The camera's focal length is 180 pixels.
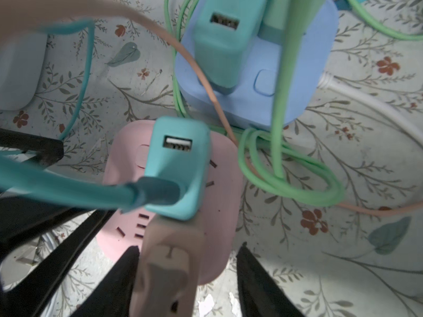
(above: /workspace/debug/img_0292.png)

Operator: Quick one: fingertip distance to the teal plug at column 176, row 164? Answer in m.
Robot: 0.050 m.
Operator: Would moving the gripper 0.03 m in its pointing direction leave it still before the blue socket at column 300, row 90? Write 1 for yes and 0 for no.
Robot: 1
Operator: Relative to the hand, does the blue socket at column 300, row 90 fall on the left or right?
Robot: Right.
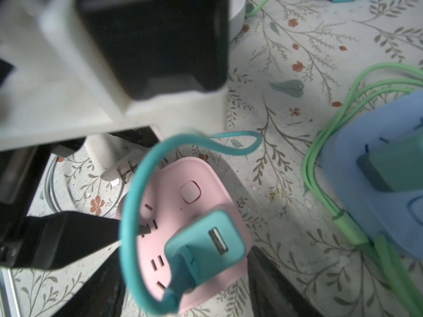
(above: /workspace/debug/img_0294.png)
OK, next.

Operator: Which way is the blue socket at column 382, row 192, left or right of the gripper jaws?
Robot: Right.
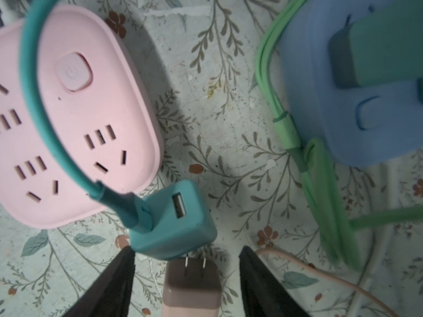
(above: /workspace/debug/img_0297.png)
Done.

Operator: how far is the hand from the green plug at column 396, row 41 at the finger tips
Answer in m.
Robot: 0.119 m.
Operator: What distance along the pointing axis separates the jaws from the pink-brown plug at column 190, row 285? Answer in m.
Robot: 0.010 m.
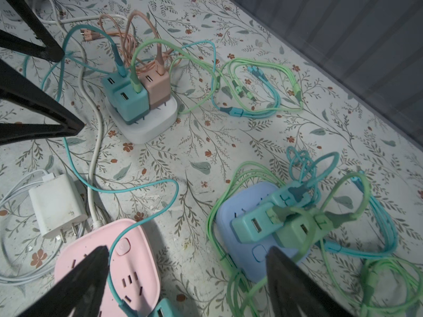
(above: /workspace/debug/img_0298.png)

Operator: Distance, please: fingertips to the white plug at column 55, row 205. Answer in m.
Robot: 0.196 m.
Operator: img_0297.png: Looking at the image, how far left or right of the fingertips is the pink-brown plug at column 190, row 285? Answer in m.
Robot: Right: 0.003 m.
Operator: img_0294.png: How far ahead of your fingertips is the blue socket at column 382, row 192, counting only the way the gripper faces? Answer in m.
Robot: 0.034 m.
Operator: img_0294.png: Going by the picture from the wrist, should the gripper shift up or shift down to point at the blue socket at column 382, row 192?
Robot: Up.
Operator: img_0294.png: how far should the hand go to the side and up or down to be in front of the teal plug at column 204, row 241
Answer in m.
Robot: Right: 0.009 m, then up: 0.008 m.
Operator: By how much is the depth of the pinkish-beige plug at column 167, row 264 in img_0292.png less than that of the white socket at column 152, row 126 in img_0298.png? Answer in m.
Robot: 0.205 m.
